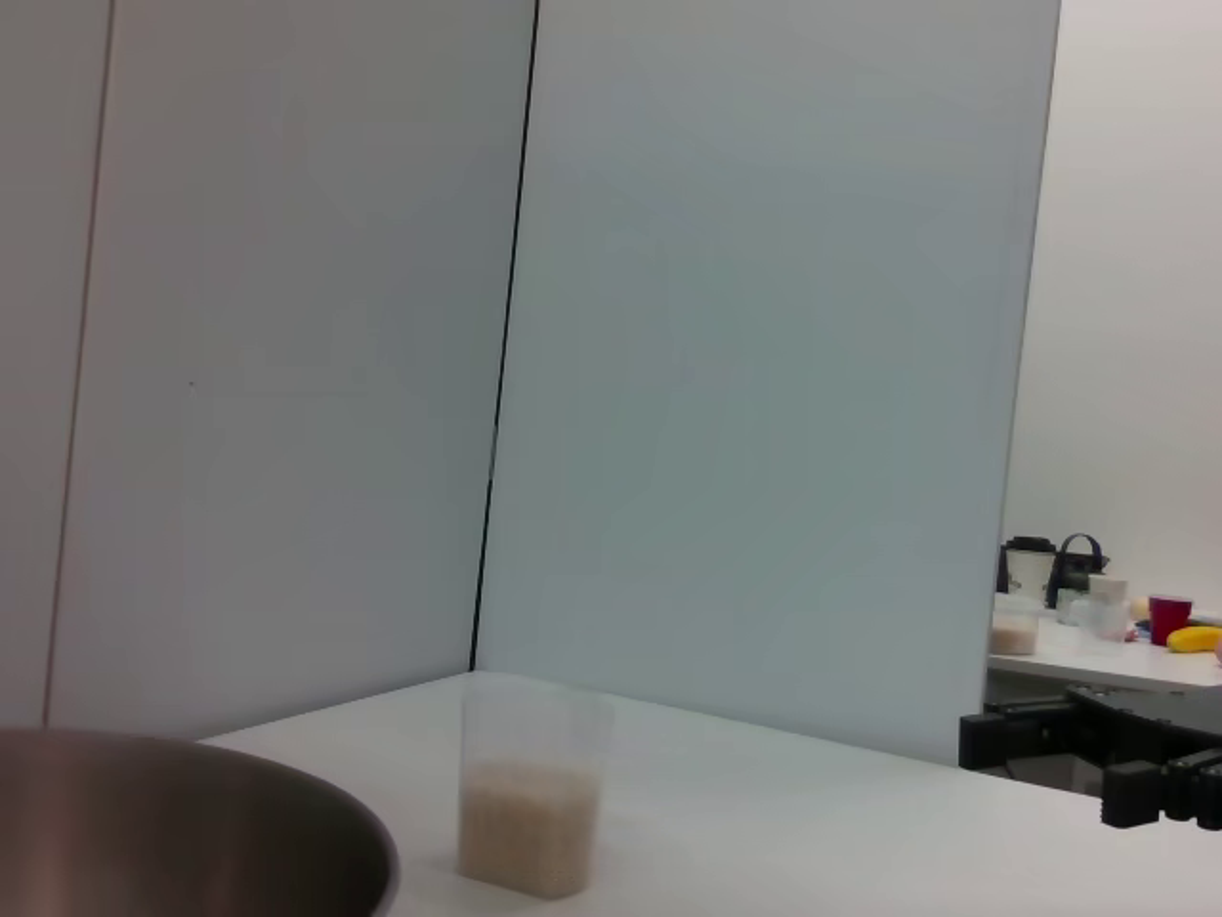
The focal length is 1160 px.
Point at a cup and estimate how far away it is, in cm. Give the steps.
Location: (537, 736)
Edges: (460, 778), (600, 797)
Apparent size = √((600 − 460)² + (797 − 778)²) = 141 px
Real size ≈ 6.1 cm
Distance = focal length × real size ÷ apparent size = 1160 × 6.1 ÷ 141 = 50.2 cm
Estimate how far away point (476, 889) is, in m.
0.503
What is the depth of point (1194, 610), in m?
2.123
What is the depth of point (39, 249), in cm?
56.8
